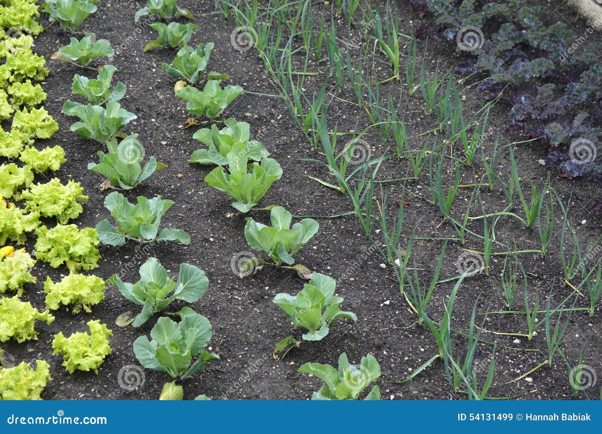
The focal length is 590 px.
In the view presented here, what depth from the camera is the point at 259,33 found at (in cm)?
412

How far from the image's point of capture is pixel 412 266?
289 centimetres

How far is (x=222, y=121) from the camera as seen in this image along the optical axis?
12.5 ft

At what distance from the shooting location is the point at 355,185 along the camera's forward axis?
10.3 ft

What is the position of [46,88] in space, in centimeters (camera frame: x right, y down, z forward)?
(-174, -87, 400)

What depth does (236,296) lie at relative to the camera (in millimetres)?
2709

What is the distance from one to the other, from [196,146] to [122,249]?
0.96 meters

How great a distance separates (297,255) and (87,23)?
300 cm

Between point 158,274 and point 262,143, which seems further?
point 262,143

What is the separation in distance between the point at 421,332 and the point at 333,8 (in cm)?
320

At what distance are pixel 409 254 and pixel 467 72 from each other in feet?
6.60

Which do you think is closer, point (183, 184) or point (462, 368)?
point (462, 368)

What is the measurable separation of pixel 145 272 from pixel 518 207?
2.01 meters

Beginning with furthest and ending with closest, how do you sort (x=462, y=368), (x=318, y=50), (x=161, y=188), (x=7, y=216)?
(x=318, y=50), (x=161, y=188), (x=7, y=216), (x=462, y=368)

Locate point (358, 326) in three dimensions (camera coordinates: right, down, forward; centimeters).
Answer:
(25, 48, 259)

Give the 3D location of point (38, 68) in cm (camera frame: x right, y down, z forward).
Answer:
(-179, -101, 401)

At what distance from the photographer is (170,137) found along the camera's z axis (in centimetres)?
368

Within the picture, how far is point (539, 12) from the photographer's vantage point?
4.04 m

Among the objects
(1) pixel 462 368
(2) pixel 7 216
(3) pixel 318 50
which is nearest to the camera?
(1) pixel 462 368

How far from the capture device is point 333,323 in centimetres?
261

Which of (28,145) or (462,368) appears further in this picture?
(28,145)

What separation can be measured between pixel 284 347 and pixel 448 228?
46.6 inches

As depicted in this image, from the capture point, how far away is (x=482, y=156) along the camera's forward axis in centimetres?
311
